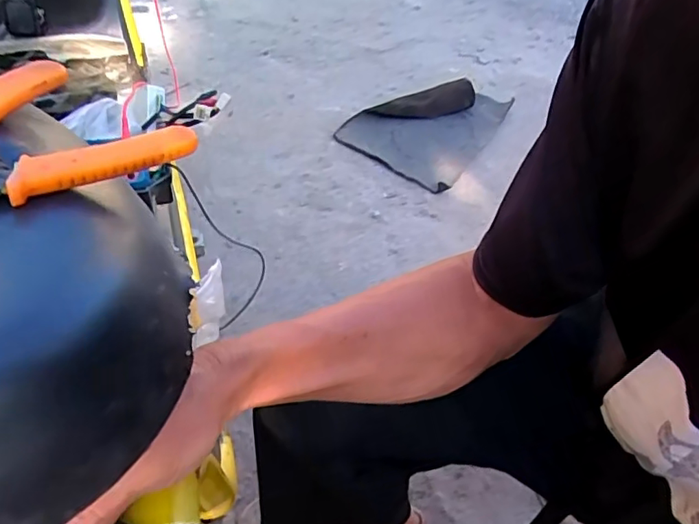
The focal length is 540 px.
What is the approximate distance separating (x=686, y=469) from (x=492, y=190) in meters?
1.121

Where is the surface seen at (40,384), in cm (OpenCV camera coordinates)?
(-10.1, 4.0, 17.8)

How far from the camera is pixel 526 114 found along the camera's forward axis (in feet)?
5.180

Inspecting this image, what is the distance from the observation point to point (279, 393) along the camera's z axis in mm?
343

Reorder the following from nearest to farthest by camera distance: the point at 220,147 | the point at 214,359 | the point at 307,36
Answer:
1. the point at 214,359
2. the point at 220,147
3. the point at 307,36

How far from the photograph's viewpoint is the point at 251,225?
1232 mm

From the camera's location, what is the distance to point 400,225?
4.119 ft

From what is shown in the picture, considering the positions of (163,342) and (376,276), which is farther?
(376,276)

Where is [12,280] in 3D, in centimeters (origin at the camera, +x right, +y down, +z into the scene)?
(-12.4, 0.7, 19.9)

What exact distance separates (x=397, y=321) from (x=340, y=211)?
2.948 ft

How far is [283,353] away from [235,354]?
32 millimetres

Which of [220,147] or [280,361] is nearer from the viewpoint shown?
[280,361]

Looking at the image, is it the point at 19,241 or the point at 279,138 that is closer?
the point at 19,241

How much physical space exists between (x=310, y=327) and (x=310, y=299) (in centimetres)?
74.1

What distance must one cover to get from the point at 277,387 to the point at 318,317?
2.19 inches

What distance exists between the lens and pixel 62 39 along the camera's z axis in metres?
0.672

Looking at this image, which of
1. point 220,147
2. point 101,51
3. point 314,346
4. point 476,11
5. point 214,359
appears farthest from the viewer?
point 476,11

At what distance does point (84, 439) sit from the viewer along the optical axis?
0.182 metres

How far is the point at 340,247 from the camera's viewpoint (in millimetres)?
1194

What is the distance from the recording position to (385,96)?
5.323 feet

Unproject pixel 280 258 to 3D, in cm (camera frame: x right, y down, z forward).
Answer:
(-14.8, -0.7, 116.0)

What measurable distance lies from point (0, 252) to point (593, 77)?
0.295 m

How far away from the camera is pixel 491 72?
1.727 meters
